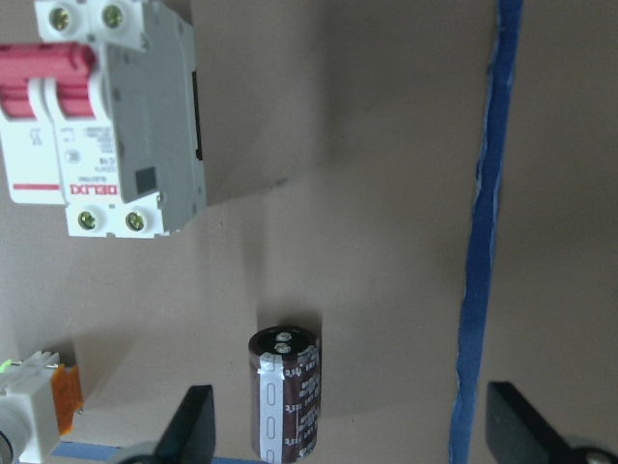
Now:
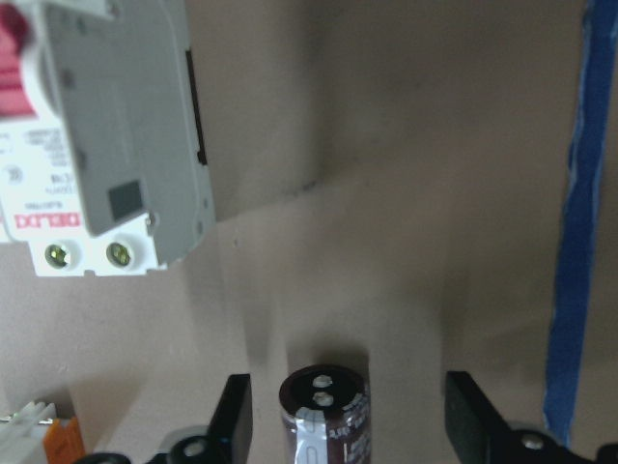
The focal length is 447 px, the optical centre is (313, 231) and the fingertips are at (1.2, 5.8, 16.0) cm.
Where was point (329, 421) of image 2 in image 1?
[286, 363]
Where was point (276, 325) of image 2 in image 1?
[250, 292]
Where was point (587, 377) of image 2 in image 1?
[489, 346]
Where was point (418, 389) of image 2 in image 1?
[359, 348]
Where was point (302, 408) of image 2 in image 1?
[266, 352]
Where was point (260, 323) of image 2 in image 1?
[236, 290]
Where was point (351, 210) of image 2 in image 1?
[314, 203]
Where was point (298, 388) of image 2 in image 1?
[264, 340]
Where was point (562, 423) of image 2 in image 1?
[470, 380]
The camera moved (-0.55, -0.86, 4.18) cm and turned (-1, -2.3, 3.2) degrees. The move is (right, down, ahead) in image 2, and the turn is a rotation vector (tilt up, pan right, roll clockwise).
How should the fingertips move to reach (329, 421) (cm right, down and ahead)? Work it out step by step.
Match in image 1: (286, 363)
Lens distortion: small
With the camera's turn undone = (286, 363) rotated by (1, 2.3, -3.2) degrees = (311, 355)
Disparity in y = 355 - 421 = -66 px
Pixels from centre = 355 - 231 = 124 px
Depth = (focal length × move down - pixels from centre × move ahead) / disparity = (447 × (-0.86) - 124 × 4.18) / (-66) = (-384.42 - 518.32) / (-66) = -902.74 / (-66) = 13.7 cm
Right of the camera = (x - centre x) × depth / focal length = (329 - 313) × 13.7 / 447 = 0.5 cm
Down from the camera = (y - centre y) × depth / focal length = (421 - 231) × 13.7 / 447 = 5.8 cm
From the fingertips = (right, down, depth) - fingertips = (0.5, 5.8, 13.7) - (1.2, 5.8, 16.0) = (-0.7, 0.0, -2.3) cm
Between the fingers? yes
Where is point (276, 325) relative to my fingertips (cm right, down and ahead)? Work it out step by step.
Match in image 1: (250, 292)
Lens distortion: small
With the camera's turn undone = (250, 292) rotated by (1, 2.3, -3.2) degrees = (272, 287)
Disparity in y = 287 - 325 = -38 px
Pixels from centre = 287 - 231 = 56 px
Depth = (focal length × move down - pixels from centre × move ahead) / disparity = (447 × (-0.86) - 56 × 4.18) / (-38) = (-384.42 - 234.08) / (-38) = -618.5 / (-38) = 16.3 cm
Right of the camera = (x - centre x) × depth / focal length = (276 - 313) × 16.3 / 447 = -1.3 cm
Down from the camera = (y - centre y) × depth / focal length = (325 - 231) × 16.3 / 447 = 3.4 cm
From the fingertips = (right, down, depth) - fingertips = (-1.3, 3.4, 16.3) - (1.2, 5.8, 16.0) = (-2.5, -2.4, 0.3) cm
Between the fingers? no
